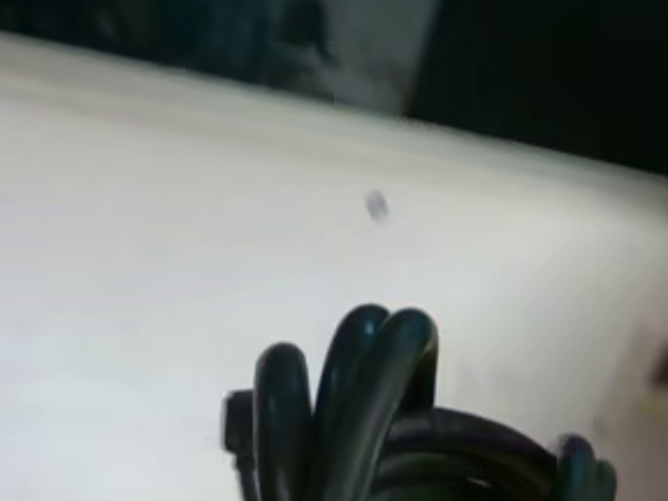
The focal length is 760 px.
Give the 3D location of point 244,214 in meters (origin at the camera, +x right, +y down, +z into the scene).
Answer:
(-0.068, -0.026, 0.572)

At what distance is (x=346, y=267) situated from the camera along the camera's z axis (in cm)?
62.4

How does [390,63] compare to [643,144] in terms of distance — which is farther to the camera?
[643,144]

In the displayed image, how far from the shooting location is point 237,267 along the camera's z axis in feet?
1.92

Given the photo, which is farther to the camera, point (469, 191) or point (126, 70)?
point (469, 191)

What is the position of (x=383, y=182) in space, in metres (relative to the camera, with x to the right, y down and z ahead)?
(0.039, -0.053, 0.609)

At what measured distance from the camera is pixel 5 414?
554 millimetres

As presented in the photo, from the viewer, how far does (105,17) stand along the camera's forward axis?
1.765ft

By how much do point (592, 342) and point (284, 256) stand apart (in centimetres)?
35.5

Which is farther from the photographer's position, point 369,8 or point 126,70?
point 369,8

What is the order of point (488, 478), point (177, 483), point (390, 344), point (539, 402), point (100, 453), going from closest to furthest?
point (390, 344), point (488, 478), point (100, 453), point (177, 483), point (539, 402)

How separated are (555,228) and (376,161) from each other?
0.643 ft

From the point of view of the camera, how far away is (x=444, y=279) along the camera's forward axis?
665 millimetres

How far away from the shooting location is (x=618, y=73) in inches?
28.67

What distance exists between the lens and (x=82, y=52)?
0.54 metres

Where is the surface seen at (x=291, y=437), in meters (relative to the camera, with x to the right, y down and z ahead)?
(-0.005, 0.021, 0.083)

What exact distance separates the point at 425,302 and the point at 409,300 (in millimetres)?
17

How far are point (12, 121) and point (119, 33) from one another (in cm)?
10.7

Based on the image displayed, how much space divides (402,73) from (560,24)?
0.508ft

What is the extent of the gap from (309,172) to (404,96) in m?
0.13

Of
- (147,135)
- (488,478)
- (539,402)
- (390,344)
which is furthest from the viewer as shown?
(539,402)

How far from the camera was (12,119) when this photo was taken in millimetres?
488

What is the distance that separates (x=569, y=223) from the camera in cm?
69.7
